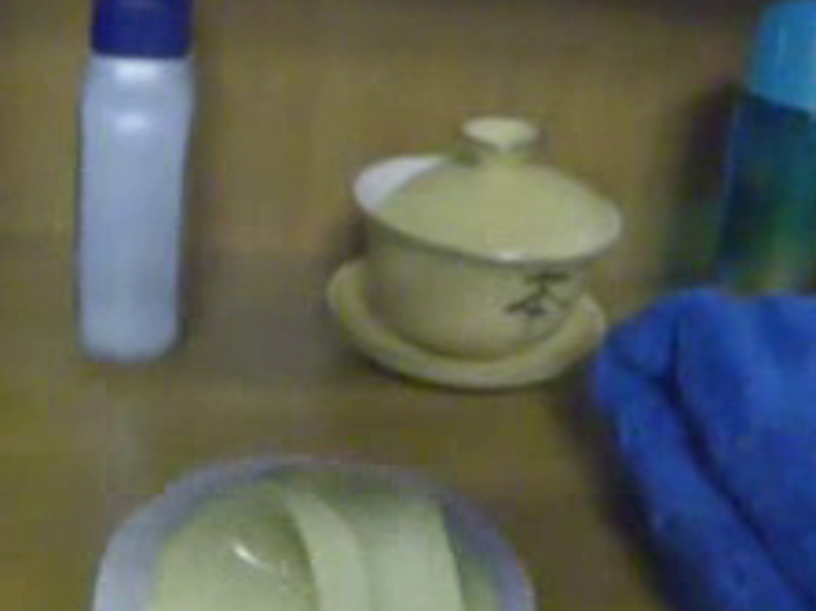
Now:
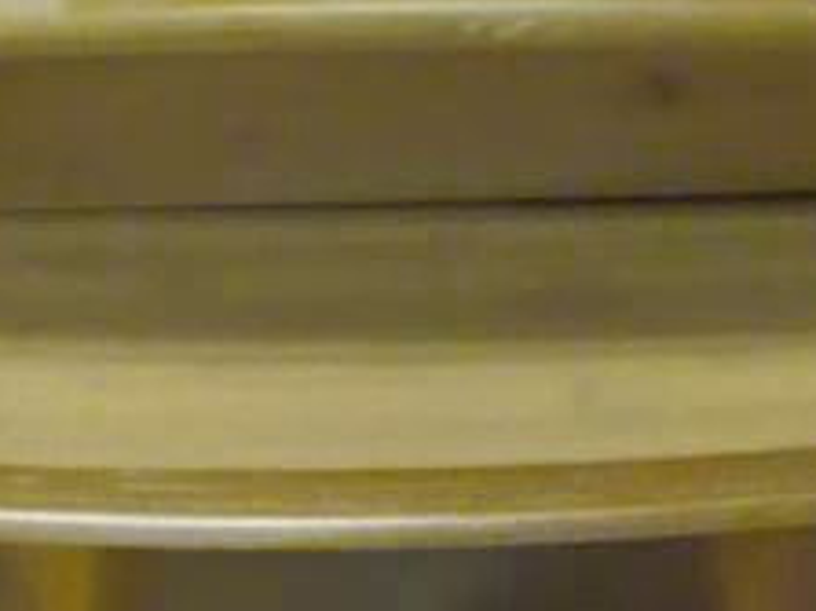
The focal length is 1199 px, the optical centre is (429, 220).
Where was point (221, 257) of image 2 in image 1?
out of view
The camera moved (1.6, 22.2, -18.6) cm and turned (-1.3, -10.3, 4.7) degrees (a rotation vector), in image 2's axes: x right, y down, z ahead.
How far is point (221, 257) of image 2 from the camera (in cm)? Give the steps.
In image 1: out of view, so can't triangulate
Depth by eye ≈ 44.3 cm
